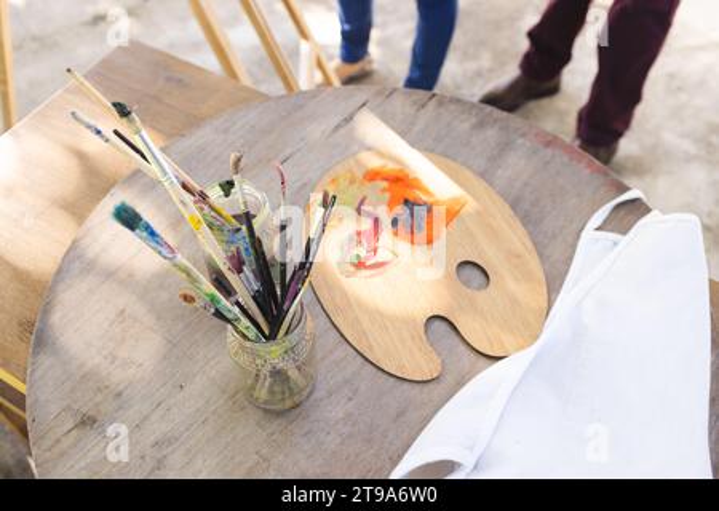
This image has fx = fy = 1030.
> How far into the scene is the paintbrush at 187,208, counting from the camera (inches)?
I'd estimate 44.0 inches.
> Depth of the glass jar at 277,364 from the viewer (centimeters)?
Around 124.4 centimeters.
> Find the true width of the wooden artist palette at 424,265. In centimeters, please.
Around 29.9 centimeters across.
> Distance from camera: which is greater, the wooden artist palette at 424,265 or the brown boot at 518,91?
The farther one is the brown boot.
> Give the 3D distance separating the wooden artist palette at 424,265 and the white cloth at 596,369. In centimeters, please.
I get 29.4 centimeters.
